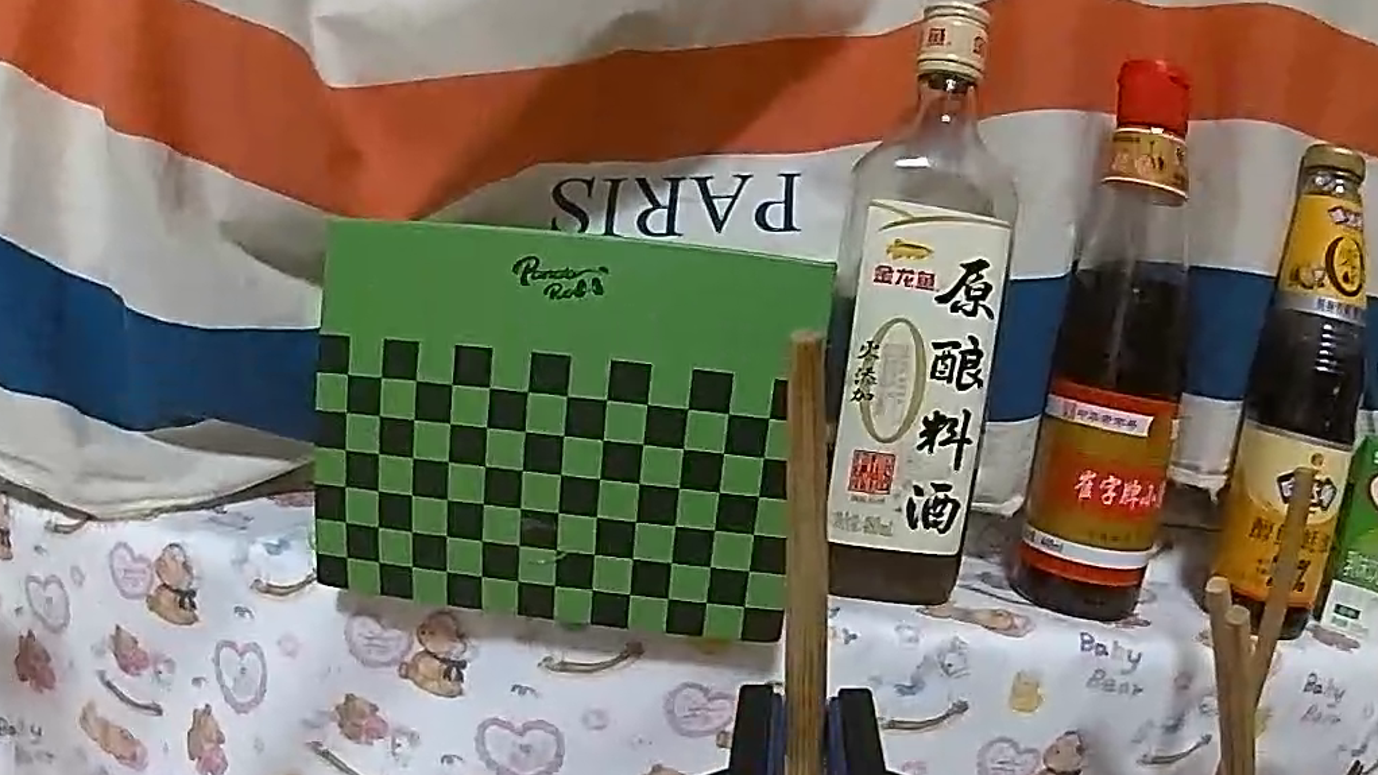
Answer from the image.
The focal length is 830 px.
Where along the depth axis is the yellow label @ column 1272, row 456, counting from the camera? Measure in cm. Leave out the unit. 34.6
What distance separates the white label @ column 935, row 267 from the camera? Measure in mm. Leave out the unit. 312
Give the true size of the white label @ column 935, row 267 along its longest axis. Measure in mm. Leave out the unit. 138
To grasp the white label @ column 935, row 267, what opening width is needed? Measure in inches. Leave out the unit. 2.2
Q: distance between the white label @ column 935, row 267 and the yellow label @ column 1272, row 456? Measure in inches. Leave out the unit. 7.4
